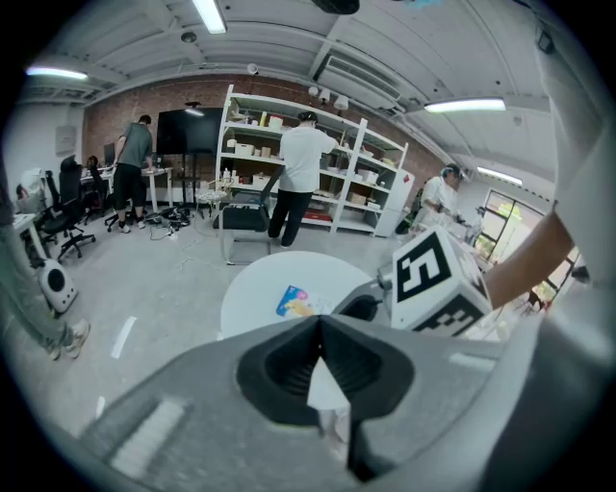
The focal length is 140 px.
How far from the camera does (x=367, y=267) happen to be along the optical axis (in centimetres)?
184.1

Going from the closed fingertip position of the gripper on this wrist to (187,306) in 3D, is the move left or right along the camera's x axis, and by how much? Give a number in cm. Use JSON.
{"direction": "left", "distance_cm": 90.8}

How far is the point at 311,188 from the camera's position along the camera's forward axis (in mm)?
1460

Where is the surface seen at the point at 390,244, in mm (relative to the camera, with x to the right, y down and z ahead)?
(1589, -17, 2767)

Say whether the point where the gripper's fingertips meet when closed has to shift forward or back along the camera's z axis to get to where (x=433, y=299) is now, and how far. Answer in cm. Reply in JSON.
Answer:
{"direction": "back", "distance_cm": 2.1}

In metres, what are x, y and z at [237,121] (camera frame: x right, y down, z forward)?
(-1.013, -1.675, 1.474)

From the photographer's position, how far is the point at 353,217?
3126mm

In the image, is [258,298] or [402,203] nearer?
[258,298]

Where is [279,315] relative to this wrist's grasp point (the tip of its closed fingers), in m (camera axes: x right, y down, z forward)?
(-0.086, 0.114, 0.211)

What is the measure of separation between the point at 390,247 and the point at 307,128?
2437mm

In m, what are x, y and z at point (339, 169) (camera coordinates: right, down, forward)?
(0.439, -1.249, 2.208)

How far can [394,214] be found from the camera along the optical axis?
2754 millimetres

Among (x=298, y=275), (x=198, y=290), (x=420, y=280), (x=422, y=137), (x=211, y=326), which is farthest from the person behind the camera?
(x=422, y=137)

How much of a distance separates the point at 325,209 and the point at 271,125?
5.912 ft

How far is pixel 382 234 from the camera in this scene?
9.675ft

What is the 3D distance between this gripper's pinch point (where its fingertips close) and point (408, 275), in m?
0.083

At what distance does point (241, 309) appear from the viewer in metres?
0.309

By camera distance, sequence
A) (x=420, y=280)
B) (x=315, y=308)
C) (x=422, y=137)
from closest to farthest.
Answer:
(x=420, y=280) < (x=315, y=308) < (x=422, y=137)

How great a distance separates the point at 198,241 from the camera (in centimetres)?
145.7

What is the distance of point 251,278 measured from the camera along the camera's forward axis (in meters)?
0.402

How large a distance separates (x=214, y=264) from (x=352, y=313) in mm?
1457

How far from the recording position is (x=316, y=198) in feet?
7.168

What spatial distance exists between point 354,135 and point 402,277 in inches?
111.31

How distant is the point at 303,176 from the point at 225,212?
81.8cm

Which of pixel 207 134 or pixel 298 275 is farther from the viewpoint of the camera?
pixel 207 134

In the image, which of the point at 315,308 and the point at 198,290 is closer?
the point at 315,308

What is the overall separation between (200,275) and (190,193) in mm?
1937
